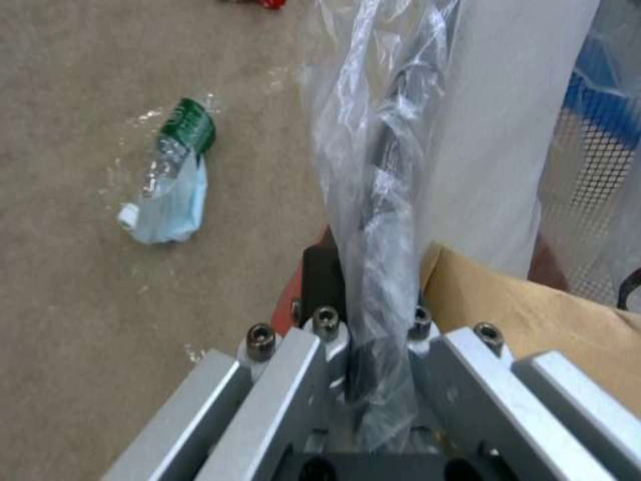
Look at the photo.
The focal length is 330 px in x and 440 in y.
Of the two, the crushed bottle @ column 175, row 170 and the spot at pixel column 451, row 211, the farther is the crushed bottle @ column 175, row 170.
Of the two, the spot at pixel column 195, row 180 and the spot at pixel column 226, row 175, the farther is the spot at pixel column 226, row 175.
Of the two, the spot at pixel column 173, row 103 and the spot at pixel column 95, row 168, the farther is the spot at pixel column 173, row 103.
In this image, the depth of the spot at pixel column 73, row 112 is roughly 17.7 inches.
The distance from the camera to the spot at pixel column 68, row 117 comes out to 17.4 inches.
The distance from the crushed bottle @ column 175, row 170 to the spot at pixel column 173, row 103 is 5.8 inches.
